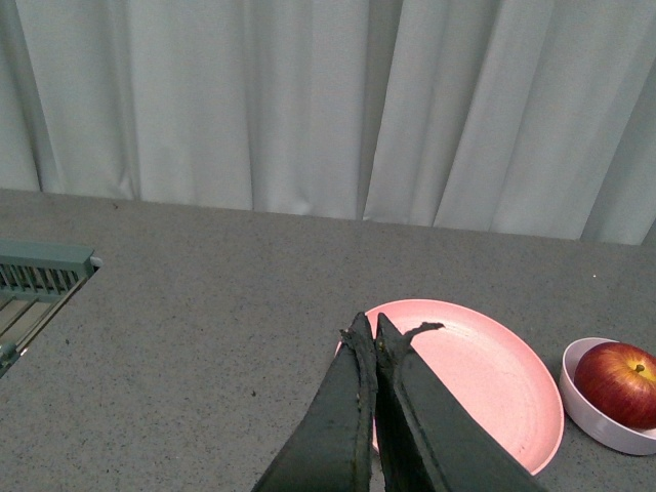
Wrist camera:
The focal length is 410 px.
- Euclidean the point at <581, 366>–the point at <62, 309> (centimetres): 59.1
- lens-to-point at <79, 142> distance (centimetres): 68.6
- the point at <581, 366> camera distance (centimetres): 40.7
